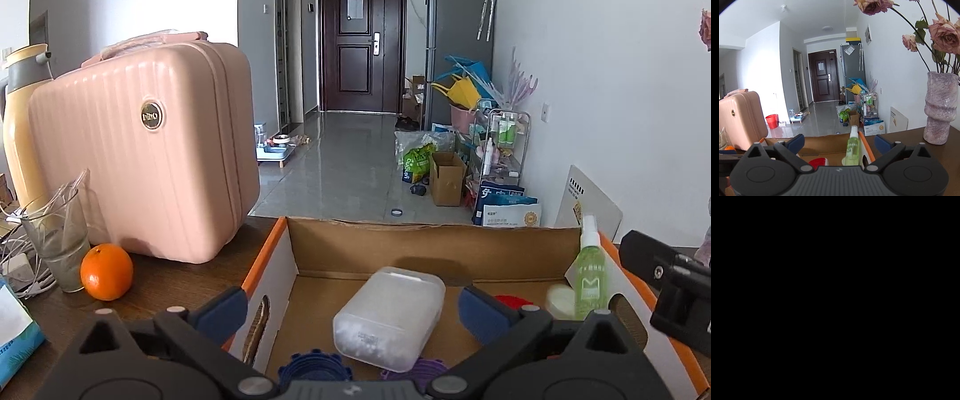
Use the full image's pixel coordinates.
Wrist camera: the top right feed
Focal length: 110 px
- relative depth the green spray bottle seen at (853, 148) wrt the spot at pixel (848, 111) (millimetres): -2125
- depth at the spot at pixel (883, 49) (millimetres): 1216
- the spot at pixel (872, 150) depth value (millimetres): 323
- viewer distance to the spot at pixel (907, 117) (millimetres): 878
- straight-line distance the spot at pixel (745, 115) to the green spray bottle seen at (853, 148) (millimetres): 379
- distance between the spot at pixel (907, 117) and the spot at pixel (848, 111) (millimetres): 1566
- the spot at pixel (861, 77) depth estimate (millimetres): 2706
